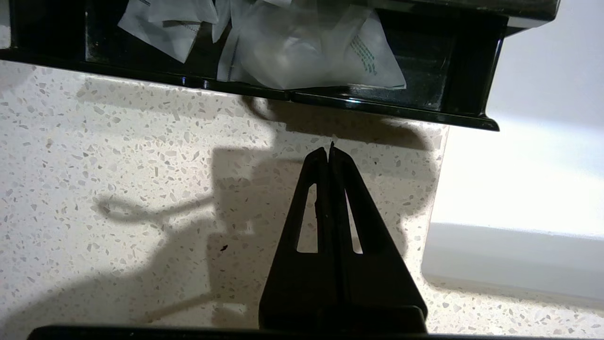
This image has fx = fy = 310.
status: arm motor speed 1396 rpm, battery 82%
> What's the 3D distance the speckled counter at 118,165 to point 221,188? Round it. Tell me briefly.
7 centimeters
> Next: depth of point 164,290 minus depth of point 283,123. Round it. Tell me briefly.
Something like 3 centimeters.
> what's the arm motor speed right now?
1396 rpm
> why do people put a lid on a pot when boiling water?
it keeps the heat in so the water boils faster.
> Is point 382,169 less than 8 centimeters away from where the picture was taken?
No
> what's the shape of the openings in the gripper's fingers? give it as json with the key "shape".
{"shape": "roughly triangular"}
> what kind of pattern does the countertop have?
small scattered speckles
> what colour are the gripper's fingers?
black
